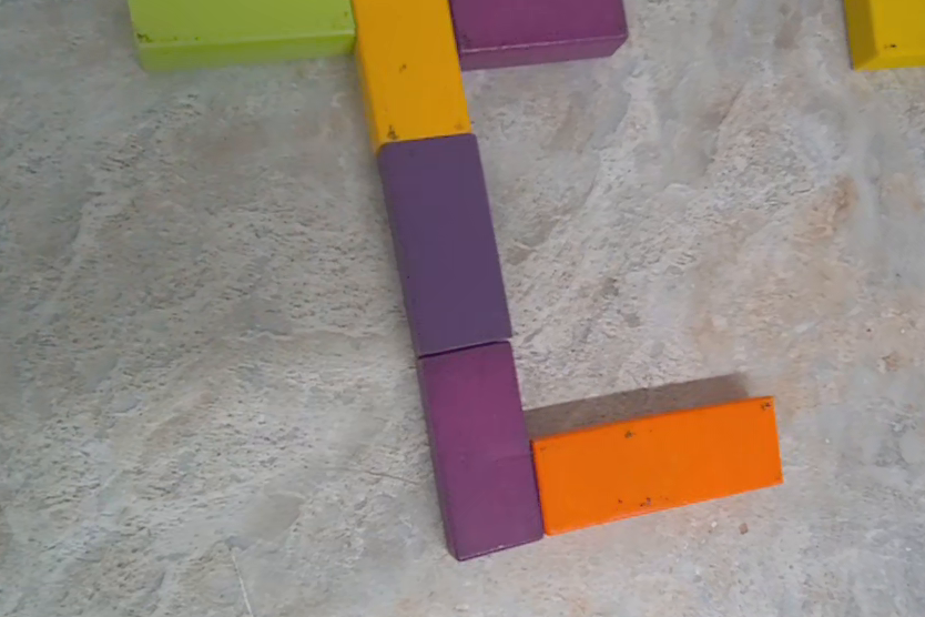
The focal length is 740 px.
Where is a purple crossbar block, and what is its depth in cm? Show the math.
Location: (466, 382)
Edge pixels: (434, 459), (529, 443)
Size in the image = sqrt((529 - 434)^2 + (459 - 443)^2) = 96 px
True size ≈ 2.9 cm
Distance = focal length * true size / size in the image = 740 * 2.9 / 96 = 22.4 cm
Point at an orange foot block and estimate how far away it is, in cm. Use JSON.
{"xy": [621, 469], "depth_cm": 23.4}
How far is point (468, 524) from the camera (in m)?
0.22
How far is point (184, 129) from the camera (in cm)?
21.3
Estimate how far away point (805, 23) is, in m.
0.27
